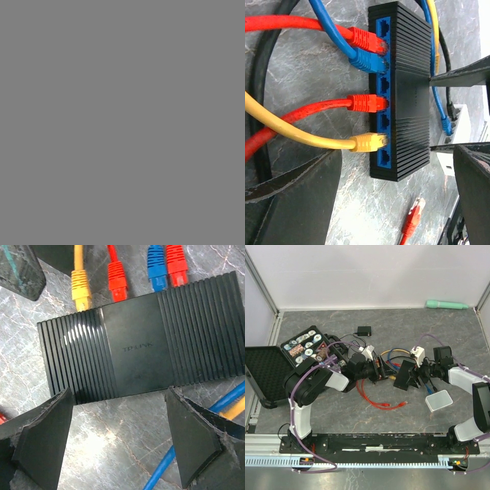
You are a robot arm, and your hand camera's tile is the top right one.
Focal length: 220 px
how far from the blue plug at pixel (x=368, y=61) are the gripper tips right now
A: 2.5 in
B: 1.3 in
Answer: A
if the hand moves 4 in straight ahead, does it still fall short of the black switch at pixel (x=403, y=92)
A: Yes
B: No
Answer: B
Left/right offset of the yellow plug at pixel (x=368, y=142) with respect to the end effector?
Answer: left by 0.8 in
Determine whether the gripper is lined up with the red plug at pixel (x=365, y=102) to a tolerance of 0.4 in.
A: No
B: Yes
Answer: A
